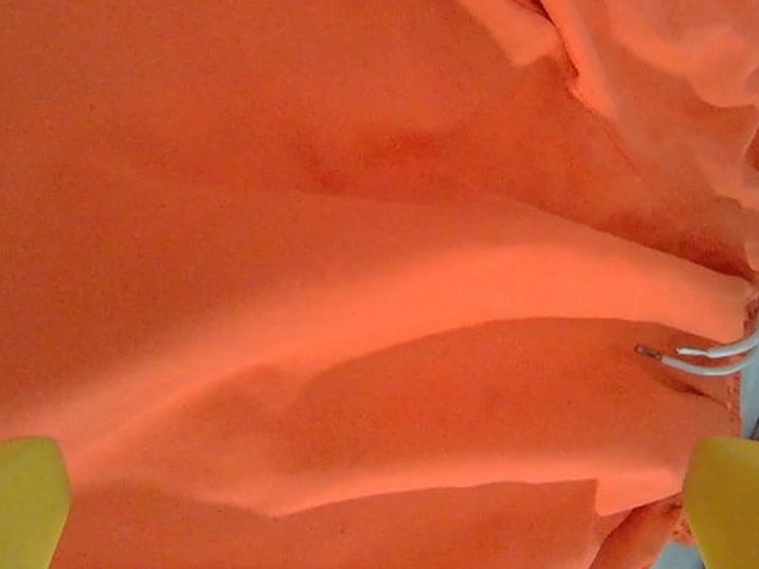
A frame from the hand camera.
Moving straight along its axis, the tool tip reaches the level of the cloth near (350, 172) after 11.5 cm.
